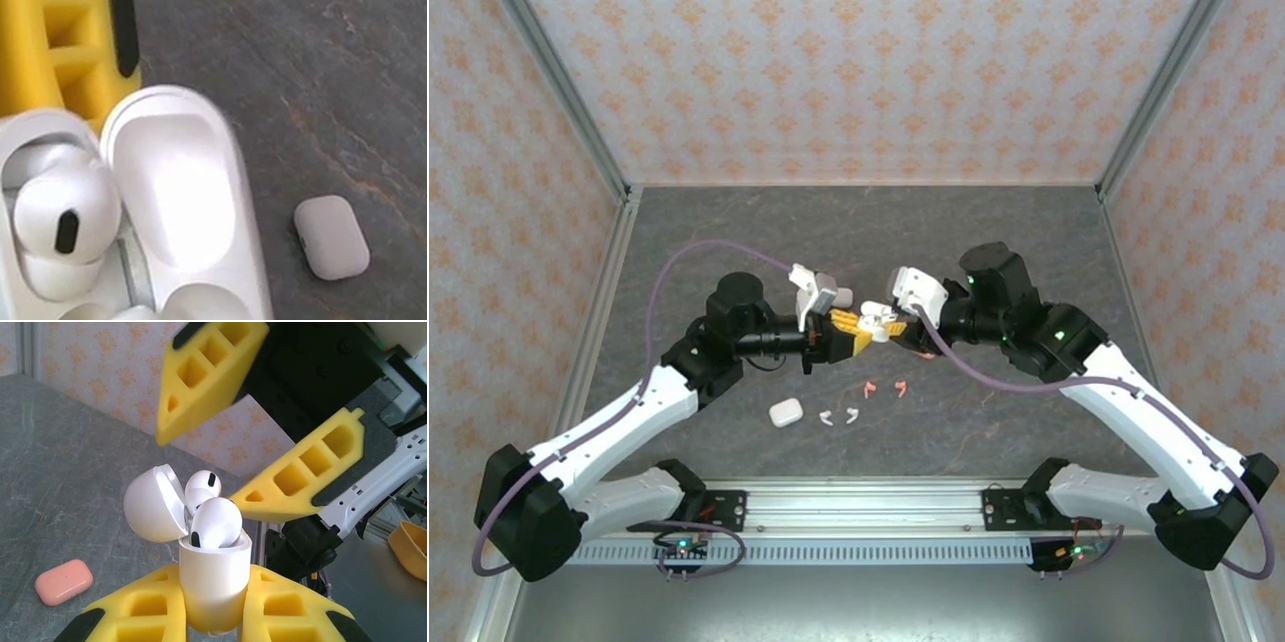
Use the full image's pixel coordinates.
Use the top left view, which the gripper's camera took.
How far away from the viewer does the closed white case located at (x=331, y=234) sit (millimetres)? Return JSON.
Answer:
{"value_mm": 432}
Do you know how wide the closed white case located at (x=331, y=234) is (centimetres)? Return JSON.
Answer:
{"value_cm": 4.3}
